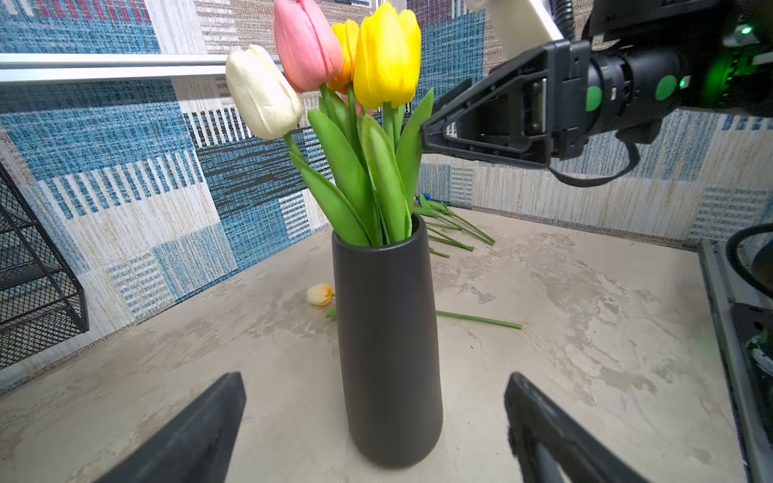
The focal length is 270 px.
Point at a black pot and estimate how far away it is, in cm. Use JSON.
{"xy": [385, 294], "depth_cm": 18.4}
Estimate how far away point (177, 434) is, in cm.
6.5
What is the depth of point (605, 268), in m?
0.470
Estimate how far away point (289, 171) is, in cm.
69.0
